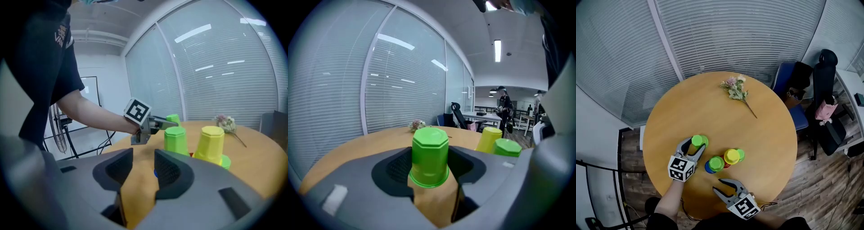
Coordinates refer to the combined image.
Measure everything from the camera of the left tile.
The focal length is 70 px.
(1) From this vantage point, how far off is the surface at x=161, y=99?
(A) 946 mm
(B) 1904 mm
Solution: (A) 946 mm
(2) Is the camera closer to the surface at x=89, y=98 than to the surface at x=105, y=77?
(A) Yes
(B) No
Solution: (A) Yes
(3) How far is the surface at x=144, y=96 from the surface at x=156, y=52?
(A) 759 mm
(B) 520 mm
Solution: (A) 759 mm
(4) How far does the surface at x=92, y=149 sit from the surface at x=89, y=98?
(A) 2010 mm
(B) 1023 mm
(C) 3953 mm
Solution: (B) 1023 mm
(5) What's nearer the camera in this picture, the surface at x=144, y=96 or the surface at x=156, y=52?
(A) the surface at x=156, y=52
(B) the surface at x=144, y=96
Solution: (A) the surface at x=156, y=52
